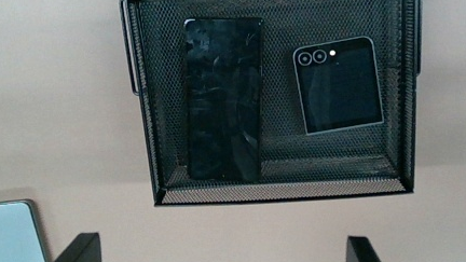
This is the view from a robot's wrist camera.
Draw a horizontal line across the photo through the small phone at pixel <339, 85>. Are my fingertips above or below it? below
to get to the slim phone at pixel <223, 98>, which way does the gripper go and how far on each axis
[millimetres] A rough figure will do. 16 to the left / 30 up / 227 forward
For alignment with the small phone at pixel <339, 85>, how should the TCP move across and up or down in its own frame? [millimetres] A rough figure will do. 89 to the right / 43 up
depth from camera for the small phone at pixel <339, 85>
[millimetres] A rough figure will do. 376
